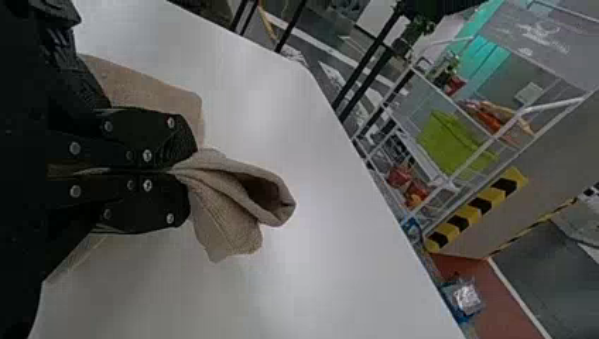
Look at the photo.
[request] Please report the distance between the lens and the point at (411, 315). (in m) Round it. Leave out the unit.
[reply] 0.4
[request] Please report the distance between the lens and the point at (209, 88). (in m) Round it. Leave out the unit.
[reply] 0.6
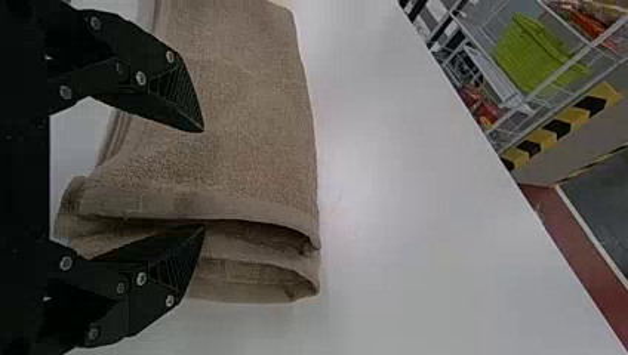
[request] Please report the distance between the lens and the point at (559, 176). (in m) Round it. Leave out the unit.
[reply] 2.4
[request] Please report the distance between the lens and the point at (363, 31). (in m) Round it. Leave out the unit.
[reply] 0.6
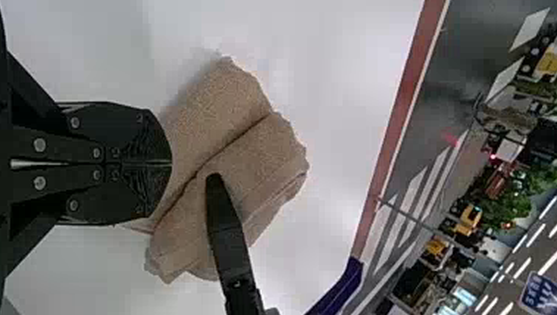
[request] Please report the distance between the lens and the towel at (224, 112). (in m) Round it. Leave out the unit.
[reply] 0.3
[request] Please report the distance between the lens and the point at (528, 306). (in m) Round it. Leave out the unit.
[reply] 2.5
